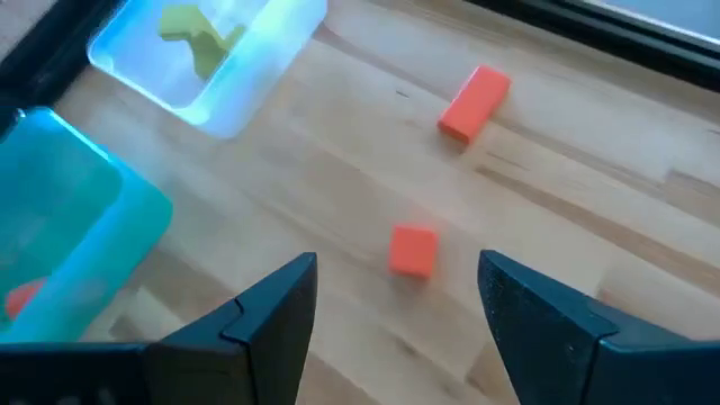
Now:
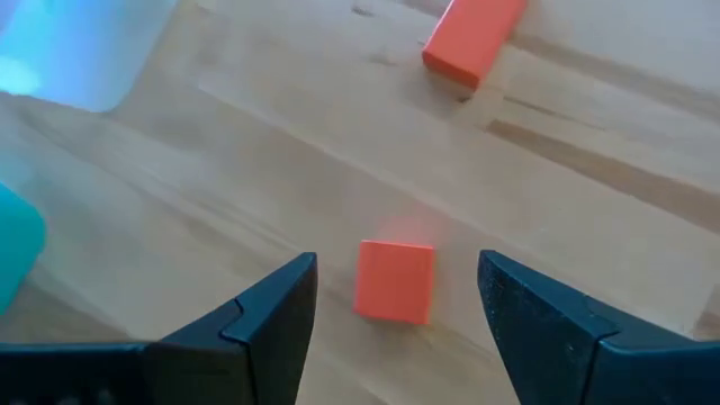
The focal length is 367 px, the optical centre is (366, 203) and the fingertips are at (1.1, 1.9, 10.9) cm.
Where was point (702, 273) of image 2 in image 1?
[600, 263]
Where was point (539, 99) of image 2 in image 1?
[508, 155]
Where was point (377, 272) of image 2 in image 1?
[403, 245]
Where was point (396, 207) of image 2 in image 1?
[414, 214]
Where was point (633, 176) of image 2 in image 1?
[564, 206]
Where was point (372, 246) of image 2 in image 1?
[400, 229]
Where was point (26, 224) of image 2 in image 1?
[159, 208]
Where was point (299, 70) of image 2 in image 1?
[358, 125]
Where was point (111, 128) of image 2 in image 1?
[230, 150]
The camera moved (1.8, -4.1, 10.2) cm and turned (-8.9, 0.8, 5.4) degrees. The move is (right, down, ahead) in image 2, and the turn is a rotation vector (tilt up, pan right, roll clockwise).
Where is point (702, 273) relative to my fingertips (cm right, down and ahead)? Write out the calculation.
In image 1: (600, 263)
Lens distortion: small
Corrected for the turn = (600, 263) rotated by (8.9, -0.8, -5.4) degrees = (593, 184)
Disparity in x = 593 - 702 = -109 px
Pixels from centre = 593 - 366 = 227 px
Depth = (focal length × move right - pixels from centre × move ahead) / disparity = (367 × 1.8 - 227 × 10.2) / (-109) = (660.6 - 2315.4) / (-109) = -1654.8 / (-109) = 15.2 cm
Right of the camera ≈ 14.1 cm
Down from the camera ≈ 3.0 cm
Offset = (right, down, depth) - fingertips = (14.1, 3.0, 15.2) - (1.1, 1.9, 10.9) = (13.0, 1.1, 4.3) cm
If I closed now, would that point be between the fingertips? no
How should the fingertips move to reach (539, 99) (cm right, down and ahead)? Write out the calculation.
In image 1: (508, 155)
Lens distortion: small
Corrected for the turn = (508, 155) rotated by (8.9, -0.8, -5.4) degrees = (499, 82)
Disparity in x = 499 - 539 = -40 px
Pixels from centre = 499 - 366 = 133 px
Depth = (focal length × move right - pixels from centre × move ahead) / disparity = (367 × 1.8 - 133 × 10.2) / (-40) = (660.6 - 1356.6) / (-40) = -696 / (-40) = 17.4 cm
Right of the camera = (x - centre x) × depth / focal length = (539 - 366) × 17.4 / 367 = 8.2 cm
Down from the camera = (y - centre y) × depth / focal length = (99 - 203) × 17.4 / 367 = -4.9 cm
Offset = (right, down, depth) - fingertips = (8.2, -4.9, 17.4) - (1.1, 1.9, 10.9) = (7.1, -6.8, 6.5) cm
If I closed now, would that point be between the fingertips? no
